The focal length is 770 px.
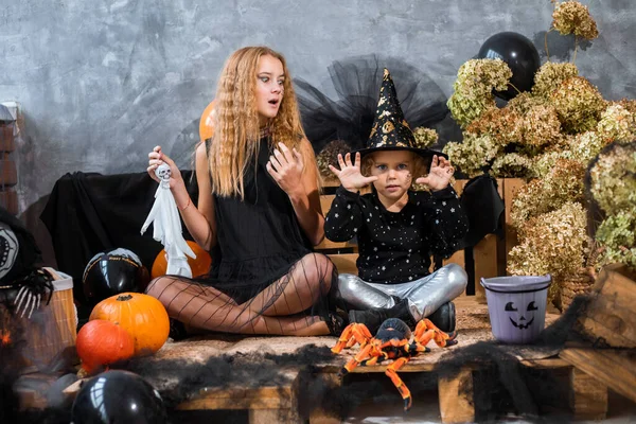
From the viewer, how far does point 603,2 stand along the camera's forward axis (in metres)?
4.25

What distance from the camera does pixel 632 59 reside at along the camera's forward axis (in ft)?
14.0

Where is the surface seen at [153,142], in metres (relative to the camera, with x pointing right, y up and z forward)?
(-0.94, 0.40, 4.41)

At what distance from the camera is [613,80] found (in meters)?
4.25

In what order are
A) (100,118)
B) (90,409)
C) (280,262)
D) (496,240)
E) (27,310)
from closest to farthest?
(90,409), (27,310), (280,262), (496,240), (100,118)

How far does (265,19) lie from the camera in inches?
171

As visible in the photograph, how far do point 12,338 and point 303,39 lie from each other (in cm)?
245

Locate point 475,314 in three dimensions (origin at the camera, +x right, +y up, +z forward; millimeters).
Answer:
(666, -433, 3271)

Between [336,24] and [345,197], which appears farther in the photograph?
[336,24]

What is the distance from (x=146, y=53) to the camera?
4398 millimetres

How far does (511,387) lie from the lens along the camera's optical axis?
7.63ft

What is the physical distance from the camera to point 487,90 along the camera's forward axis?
3.78m

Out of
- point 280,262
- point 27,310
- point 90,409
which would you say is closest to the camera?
point 90,409

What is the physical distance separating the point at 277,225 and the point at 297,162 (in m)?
0.29

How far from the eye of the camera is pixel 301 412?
7.73 feet

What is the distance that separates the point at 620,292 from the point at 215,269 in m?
1.61

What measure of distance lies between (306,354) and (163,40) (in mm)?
2503

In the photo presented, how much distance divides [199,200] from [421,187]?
1005 mm

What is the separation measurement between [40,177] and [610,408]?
10.8 feet

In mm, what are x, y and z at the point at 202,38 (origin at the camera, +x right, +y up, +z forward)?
(-650, 980, 4371)

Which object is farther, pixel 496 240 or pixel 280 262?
pixel 496 240

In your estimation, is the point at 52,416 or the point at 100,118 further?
the point at 100,118

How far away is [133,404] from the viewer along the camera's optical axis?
79.9 inches
